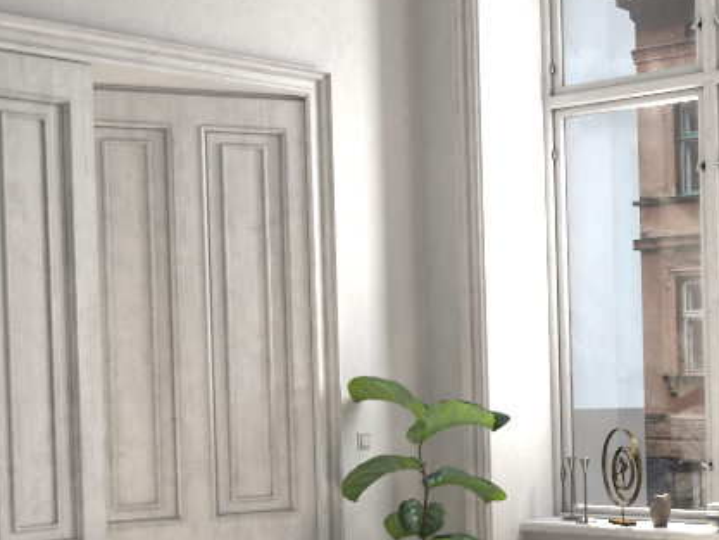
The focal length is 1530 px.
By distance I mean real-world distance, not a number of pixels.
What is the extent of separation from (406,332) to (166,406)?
1.23 meters

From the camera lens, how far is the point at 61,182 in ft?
18.7

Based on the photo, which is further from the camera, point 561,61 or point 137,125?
point 561,61

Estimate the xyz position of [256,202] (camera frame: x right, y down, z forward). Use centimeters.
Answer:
(-43, -28, 648)

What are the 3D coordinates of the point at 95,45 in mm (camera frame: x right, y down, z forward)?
(-961, -816, 5786)

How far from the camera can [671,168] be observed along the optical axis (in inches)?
265

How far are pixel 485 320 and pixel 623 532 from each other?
1.12 metres

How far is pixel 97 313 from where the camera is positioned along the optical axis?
5741 mm

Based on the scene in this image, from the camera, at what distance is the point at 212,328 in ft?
20.9

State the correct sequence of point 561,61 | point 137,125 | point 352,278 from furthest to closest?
point 561,61
point 352,278
point 137,125

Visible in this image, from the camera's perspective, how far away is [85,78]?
578 centimetres

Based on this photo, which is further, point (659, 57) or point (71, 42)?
point (659, 57)

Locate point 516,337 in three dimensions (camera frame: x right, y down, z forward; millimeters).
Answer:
(714, 305, 6926)

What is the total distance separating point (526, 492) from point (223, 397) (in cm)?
152

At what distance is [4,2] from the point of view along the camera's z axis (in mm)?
5524

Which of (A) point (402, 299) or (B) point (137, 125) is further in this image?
(A) point (402, 299)

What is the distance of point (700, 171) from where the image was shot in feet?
21.7

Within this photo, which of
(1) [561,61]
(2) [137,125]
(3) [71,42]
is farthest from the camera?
(1) [561,61]

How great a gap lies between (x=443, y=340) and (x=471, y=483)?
2.47 ft

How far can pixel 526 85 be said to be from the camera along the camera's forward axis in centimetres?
709

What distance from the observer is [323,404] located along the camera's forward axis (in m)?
6.52

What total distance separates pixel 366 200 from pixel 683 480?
1.87 m

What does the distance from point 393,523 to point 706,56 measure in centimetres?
243
